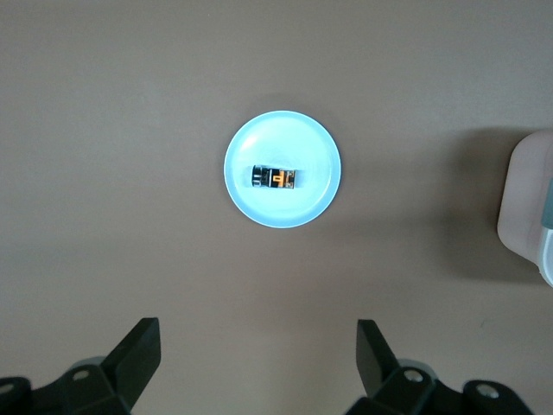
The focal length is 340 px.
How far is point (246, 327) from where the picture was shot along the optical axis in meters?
0.605

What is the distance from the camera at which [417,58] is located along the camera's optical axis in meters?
0.513

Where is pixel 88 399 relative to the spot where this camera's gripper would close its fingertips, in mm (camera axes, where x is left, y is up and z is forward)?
(42, 11, -74)

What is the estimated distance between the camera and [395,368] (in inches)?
4.49

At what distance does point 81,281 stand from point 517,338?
2.587 ft

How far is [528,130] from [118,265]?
0.719 meters

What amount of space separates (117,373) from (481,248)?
60.5 centimetres

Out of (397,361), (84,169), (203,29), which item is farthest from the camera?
(84,169)

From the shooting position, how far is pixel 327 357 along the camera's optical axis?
61.3 centimetres

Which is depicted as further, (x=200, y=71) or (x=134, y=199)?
(x=134, y=199)

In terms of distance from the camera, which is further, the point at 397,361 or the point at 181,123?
the point at 181,123

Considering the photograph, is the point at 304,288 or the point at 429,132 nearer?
the point at 429,132

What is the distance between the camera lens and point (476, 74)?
515mm

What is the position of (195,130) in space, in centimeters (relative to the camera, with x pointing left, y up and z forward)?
(13.6, 13.0, 54.2)

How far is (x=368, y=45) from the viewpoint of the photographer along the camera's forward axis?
512 mm

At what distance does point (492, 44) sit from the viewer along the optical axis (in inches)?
19.97

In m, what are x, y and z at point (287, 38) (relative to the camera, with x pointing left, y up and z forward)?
(-0.012, 0.266, 0.513)

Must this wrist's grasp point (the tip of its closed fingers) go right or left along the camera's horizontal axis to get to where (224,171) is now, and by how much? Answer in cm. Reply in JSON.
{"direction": "left", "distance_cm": 7.8}

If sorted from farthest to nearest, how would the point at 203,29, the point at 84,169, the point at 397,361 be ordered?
the point at 84,169 → the point at 203,29 → the point at 397,361

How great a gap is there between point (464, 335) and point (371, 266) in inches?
8.50

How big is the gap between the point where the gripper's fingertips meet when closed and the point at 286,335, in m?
0.472

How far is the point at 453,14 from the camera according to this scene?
1.643ft

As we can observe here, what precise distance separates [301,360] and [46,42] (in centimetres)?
68.3

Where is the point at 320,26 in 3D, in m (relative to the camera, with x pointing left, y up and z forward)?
(-0.064, 0.282, 0.508)

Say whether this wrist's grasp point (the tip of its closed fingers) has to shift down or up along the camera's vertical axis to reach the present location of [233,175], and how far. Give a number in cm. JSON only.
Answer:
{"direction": "up", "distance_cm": 11.9}

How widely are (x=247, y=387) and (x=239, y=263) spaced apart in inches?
9.73

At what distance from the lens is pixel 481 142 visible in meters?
0.534
